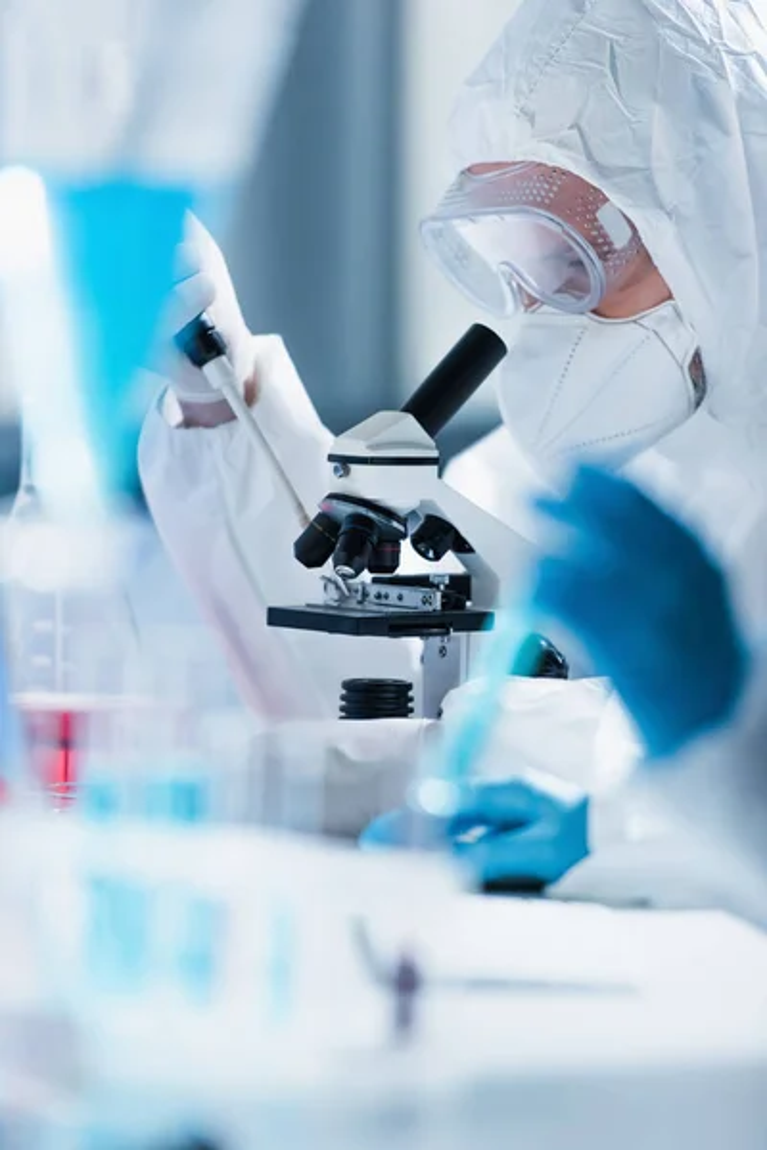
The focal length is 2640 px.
the white glove at column 209, row 299 vs the blue latex glove at column 645, row 610 farther - The white glove
width of the white face mask - 0.14 m
the microscope_width - 0.15 m
